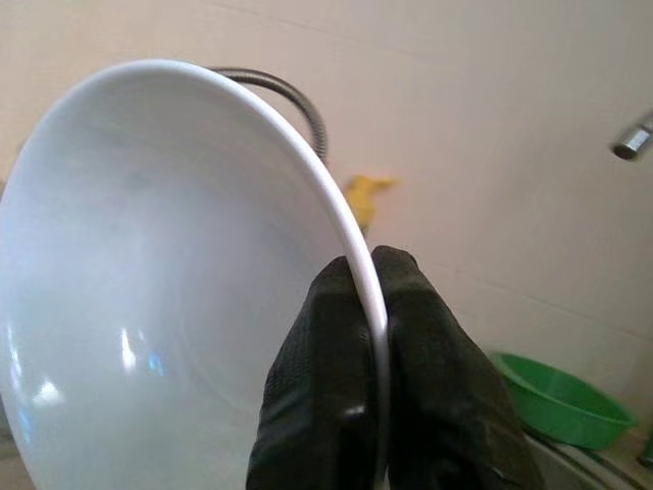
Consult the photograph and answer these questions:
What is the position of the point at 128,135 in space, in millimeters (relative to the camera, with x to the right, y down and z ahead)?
(-59, -32, 124)

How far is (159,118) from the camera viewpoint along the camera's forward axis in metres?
0.117

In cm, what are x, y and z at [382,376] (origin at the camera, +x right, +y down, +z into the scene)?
(0.9, 2.1, 6.5)

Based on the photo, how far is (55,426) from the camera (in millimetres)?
140

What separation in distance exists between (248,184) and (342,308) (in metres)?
0.067

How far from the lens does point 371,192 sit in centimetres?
55.1

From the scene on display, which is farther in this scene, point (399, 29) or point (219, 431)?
point (399, 29)

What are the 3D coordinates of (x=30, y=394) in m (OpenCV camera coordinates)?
(-0.100, 0.052, 0.140)

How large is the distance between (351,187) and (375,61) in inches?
7.00

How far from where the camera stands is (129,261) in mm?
147

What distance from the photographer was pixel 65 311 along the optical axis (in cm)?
14.6

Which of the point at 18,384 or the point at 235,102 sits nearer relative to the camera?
the point at 235,102

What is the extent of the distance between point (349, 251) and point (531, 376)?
551mm

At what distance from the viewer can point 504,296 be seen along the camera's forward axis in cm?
55.2

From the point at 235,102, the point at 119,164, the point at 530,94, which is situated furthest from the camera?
the point at 530,94

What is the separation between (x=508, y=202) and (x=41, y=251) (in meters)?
0.528

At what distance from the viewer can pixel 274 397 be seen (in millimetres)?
61

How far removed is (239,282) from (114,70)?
0.229 ft

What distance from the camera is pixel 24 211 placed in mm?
132

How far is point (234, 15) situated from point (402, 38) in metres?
0.247

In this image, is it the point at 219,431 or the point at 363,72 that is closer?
the point at 219,431

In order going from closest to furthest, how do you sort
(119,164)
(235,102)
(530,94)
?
(235,102)
(119,164)
(530,94)

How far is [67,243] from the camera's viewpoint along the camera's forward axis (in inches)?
5.57
